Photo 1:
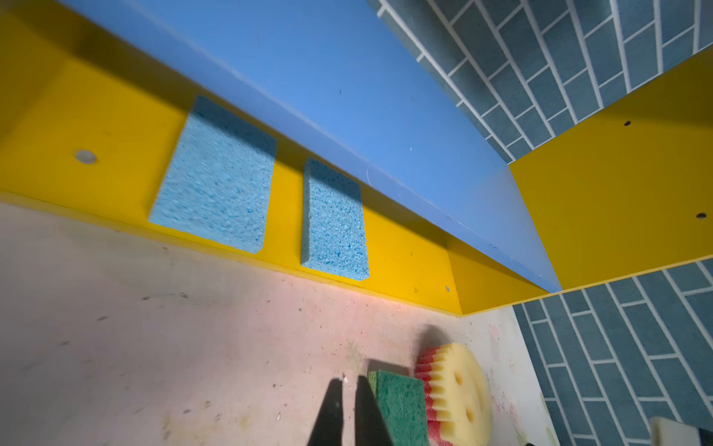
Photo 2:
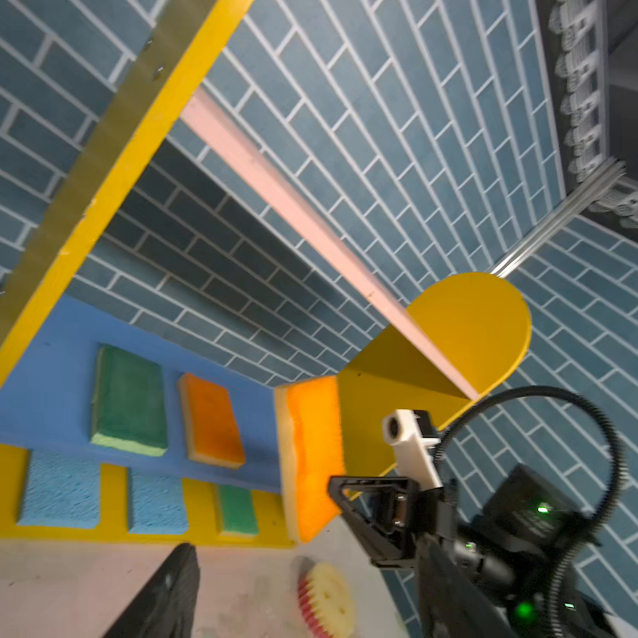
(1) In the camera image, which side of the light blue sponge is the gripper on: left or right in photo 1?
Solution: Right
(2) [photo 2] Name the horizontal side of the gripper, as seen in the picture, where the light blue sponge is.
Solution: Left
